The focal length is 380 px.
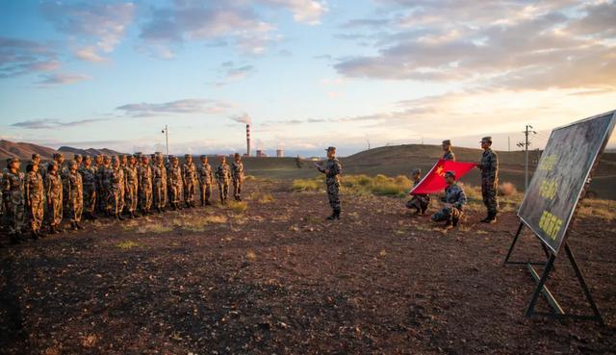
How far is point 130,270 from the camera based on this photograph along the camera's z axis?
6.92m

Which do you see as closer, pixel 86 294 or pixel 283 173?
pixel 86 294

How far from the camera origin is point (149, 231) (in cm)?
1089

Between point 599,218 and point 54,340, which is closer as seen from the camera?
point 54,340

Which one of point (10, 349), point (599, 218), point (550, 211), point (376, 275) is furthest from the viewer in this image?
point (599, 218)

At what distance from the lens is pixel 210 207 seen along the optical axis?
16.2 meters

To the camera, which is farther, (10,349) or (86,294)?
(86,294)

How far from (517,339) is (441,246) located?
4515mm

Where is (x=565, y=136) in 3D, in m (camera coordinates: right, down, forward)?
(3.98, -0.64, 5.80)

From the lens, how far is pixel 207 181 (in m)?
16.3

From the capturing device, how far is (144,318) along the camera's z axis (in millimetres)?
4938

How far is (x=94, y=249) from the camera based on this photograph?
8633 millimetres

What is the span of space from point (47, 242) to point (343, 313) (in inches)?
331

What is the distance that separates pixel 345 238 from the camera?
9.84 metres

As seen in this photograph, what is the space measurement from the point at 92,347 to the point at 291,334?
2231 millimetres

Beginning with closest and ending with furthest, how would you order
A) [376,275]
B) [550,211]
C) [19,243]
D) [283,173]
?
[550,211] < [376,275] < [19,243] < [283,173]

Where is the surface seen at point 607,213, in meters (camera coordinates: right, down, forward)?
(10.74, 1.28, 13.45)

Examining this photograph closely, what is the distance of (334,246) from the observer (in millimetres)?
8891

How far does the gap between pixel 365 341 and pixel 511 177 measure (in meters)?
37.5

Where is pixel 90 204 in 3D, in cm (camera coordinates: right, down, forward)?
(-755, 94, 1306)

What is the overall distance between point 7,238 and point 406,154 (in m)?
69.1

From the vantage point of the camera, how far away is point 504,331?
450 cm

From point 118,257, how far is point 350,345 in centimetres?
578
